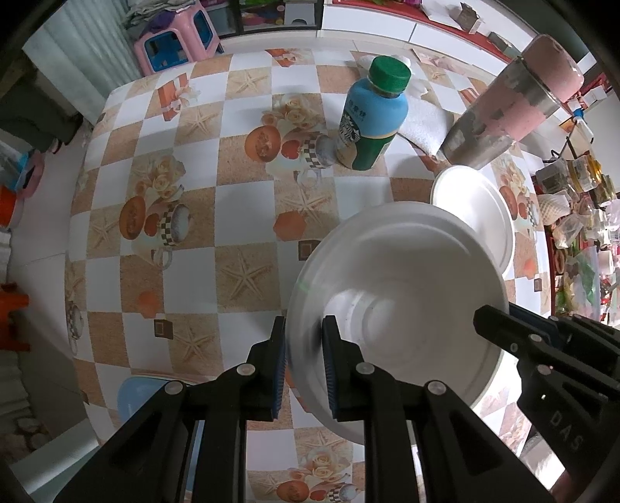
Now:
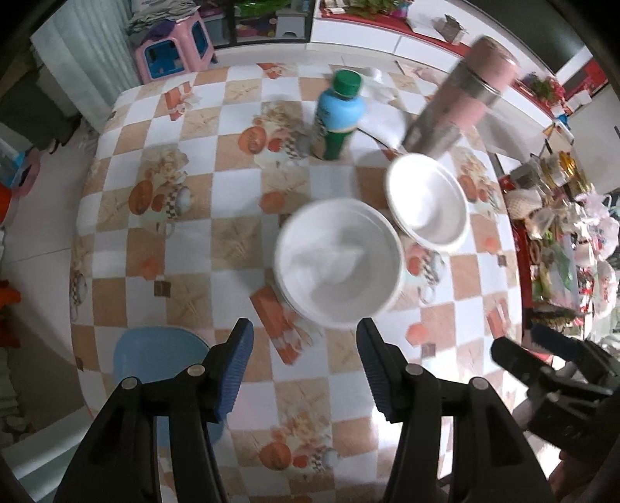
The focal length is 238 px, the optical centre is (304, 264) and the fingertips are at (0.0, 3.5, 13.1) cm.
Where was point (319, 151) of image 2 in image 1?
[347, 159]
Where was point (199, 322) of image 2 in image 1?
[208, 369]
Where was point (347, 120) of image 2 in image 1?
[389, 124]
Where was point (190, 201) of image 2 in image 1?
[189, 223]
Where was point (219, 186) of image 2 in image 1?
[223, 204]
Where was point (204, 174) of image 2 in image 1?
[204, 189]
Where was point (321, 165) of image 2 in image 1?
[349, 176]
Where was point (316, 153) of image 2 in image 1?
[342, 160]
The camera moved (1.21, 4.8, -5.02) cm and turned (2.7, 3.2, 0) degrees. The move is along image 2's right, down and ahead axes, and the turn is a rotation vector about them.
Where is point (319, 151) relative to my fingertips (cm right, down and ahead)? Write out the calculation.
Same point in image 1: (347, 159)
Lens distortion: too large to triangulate
Estimated depth ≈ 28.0 cm
Right of the camera ≈ 2.0 cm
Down from the camera ≈ -14.4 cm
From the fingertips = (right, down, depth) - fingertips = (2.0, -14.4, 28.0) - (0.0, 3.5, 13.1) = (2.0, -17.9, 14.9) cm
Would the fingertips close on that exact spot? no
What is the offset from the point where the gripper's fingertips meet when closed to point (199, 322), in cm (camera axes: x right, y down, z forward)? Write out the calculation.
Same point in image 1: (208, 369)
Lens distortion: too large to triangulate
Estimated depth ≈ 24.9 cm
Right of the camera ≈ -12.0 cm
Down from the camera ≈ 6.7 cm
From the fingertips = (right, down, depth) - fingertips = (-12.0, 6.7, 24.9) - (0.0, 3.5, 13.1) = (-12.0, 3.2, 11.8) cm
Would the fingertips close on that exact spot? no
